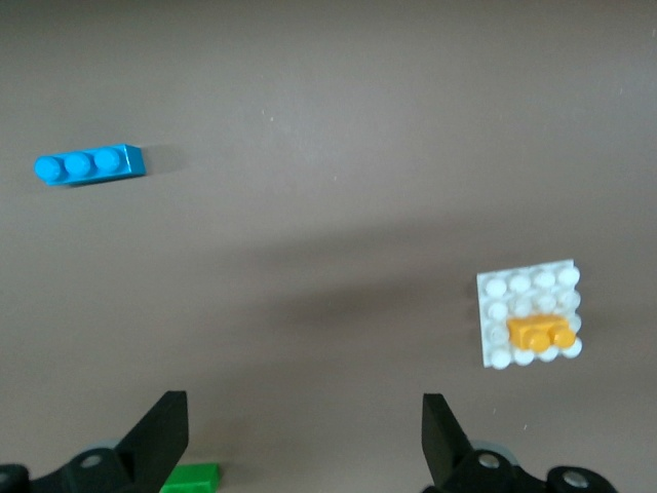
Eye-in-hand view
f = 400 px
Q: Figure out the depth difference between the point at 581,446 and the closer point at 342,179
Answer in centimetres. Number only.
A: 8.1
Q: Judging from the image, how far is the point at 581,446 from the point at 449,422, in centimetres? Number only.
A: 59.2
Q: Guess how far the point at 165,25 is from the lens. Answer in centimetres. Number only.
A: 44.6
Q: how far away is the point at 449,422 from the camera in this shot
Answer in centimetres. Number only.
A: 12.4
Q: Could you estimate how much farther the point at 485,401 is from the camera than the point at 294,49, in centimetres? Number only.
A: 9.0
Q: I want to know how far the point at 208,429 is from the camera. Answer in centimetres. Number only.
A: 53.3
